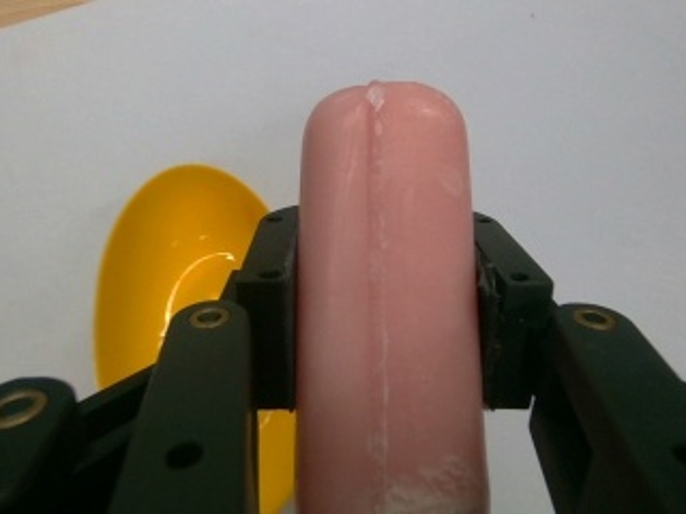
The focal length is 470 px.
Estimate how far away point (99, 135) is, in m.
0.246
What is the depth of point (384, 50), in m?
0.280
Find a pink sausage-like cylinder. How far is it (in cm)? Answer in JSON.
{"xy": [391, 414], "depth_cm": 7.3}
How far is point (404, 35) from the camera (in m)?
0.286
